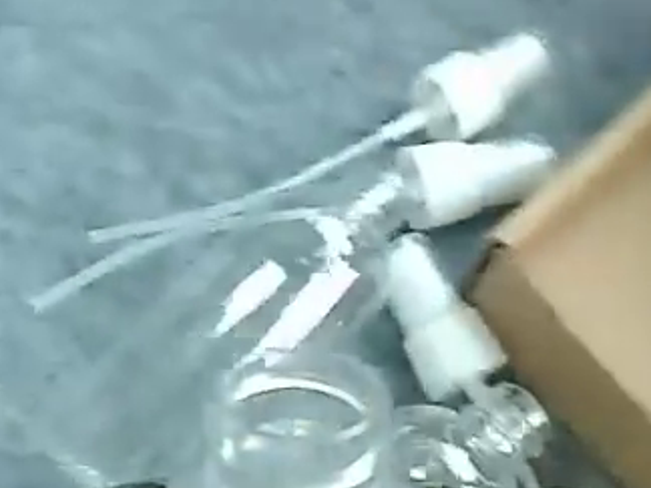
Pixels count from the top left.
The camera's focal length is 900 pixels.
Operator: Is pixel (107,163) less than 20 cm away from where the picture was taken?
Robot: no
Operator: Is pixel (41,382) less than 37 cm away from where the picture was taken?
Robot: yes
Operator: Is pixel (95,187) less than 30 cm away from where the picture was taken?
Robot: yes
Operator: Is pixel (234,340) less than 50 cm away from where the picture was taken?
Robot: yes
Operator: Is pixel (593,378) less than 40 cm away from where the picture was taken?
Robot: yes
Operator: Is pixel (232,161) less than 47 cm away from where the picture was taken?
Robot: yes
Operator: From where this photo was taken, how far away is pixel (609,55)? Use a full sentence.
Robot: Along the camera's viewing axis, pixel (609,55) is 29.7 cm out.
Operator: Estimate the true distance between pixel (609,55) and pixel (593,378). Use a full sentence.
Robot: A straight line from pixel (609,55) to pixel (593,378) would be 12.7 cm long.
